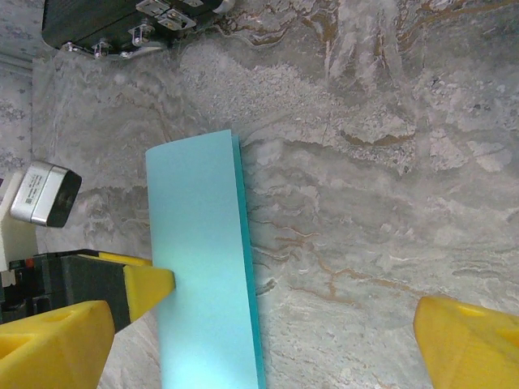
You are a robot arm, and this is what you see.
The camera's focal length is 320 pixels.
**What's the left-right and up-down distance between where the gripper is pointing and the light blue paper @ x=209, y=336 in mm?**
37 millimetres to the left and 113 millimetres down in the gripper frame.

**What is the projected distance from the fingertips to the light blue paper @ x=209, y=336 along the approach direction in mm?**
Close to 89 millimetres.

